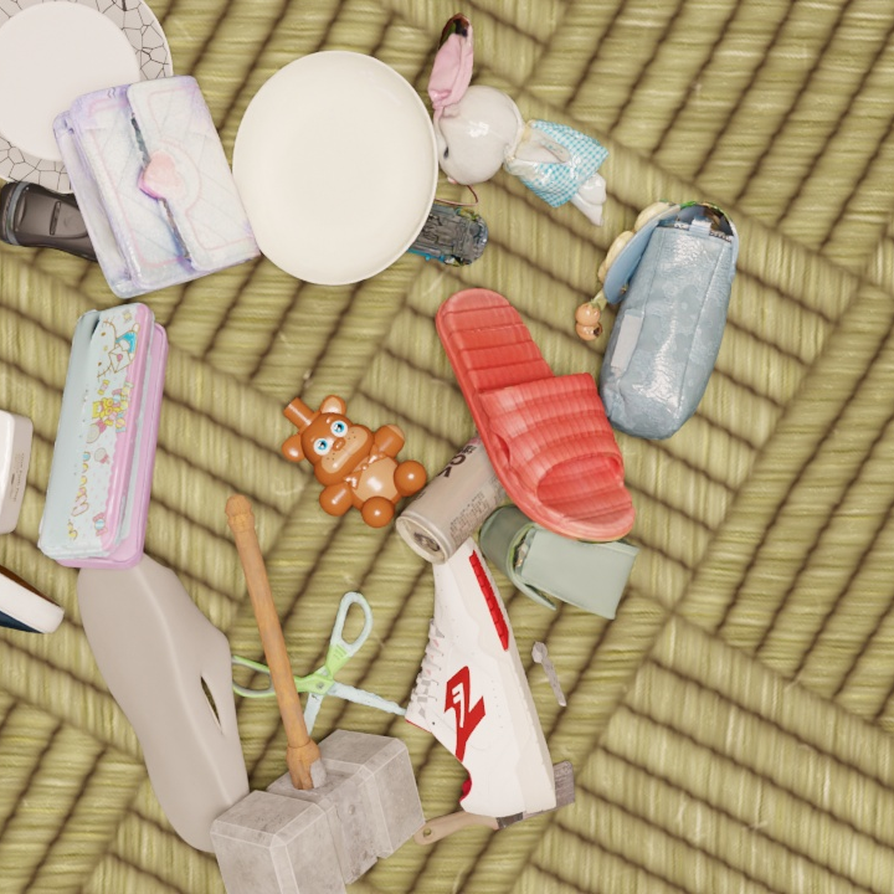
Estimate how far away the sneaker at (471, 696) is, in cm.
95.4
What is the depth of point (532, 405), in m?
0.866
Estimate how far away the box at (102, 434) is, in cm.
90.7
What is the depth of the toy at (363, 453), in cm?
94.8
